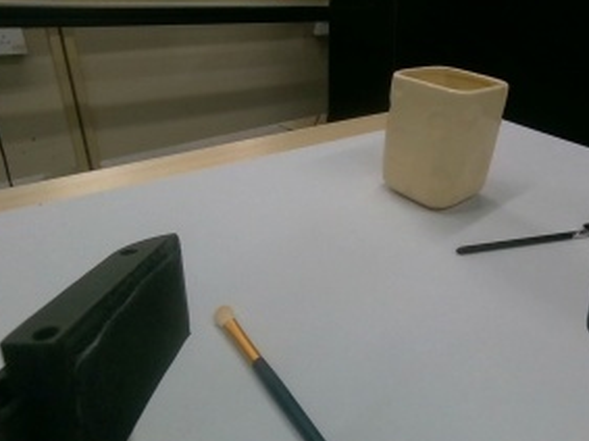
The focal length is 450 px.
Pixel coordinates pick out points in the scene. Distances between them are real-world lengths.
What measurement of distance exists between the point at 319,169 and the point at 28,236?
0.854ft

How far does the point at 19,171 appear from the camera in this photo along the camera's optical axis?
137.1cm

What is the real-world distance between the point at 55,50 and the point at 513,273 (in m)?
1.369

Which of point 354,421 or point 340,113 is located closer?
point 354,421

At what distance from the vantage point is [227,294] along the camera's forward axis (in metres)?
0.296

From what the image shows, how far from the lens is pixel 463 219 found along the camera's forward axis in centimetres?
38.7

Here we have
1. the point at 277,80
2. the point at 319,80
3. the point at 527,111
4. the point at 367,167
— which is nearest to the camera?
the point at 367,167

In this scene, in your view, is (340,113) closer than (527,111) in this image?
No

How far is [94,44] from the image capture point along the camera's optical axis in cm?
135.8

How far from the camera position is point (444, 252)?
0.341 m

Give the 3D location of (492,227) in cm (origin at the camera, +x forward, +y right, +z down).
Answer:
(37.6, 17.2, 0.6)

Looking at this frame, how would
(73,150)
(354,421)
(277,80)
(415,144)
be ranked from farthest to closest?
(277,80) → (73,150) → (415,144) → (354,421)

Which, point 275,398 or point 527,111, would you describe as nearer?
point 275,398

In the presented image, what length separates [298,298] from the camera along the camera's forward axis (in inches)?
11.56

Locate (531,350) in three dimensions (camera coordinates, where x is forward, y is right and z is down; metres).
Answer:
(0.252, 0.141, 0.077)

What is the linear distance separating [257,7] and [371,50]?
1.254ft

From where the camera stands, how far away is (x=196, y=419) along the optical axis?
217 millimetres

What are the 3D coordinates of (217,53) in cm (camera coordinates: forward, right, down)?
(158.6, -25.9, -57.7)

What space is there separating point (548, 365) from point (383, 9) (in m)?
1.272

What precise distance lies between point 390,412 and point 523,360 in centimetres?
9.0

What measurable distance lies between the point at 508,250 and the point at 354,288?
0.460ft

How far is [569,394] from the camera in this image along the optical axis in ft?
0.741

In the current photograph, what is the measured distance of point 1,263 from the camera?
1.053ft
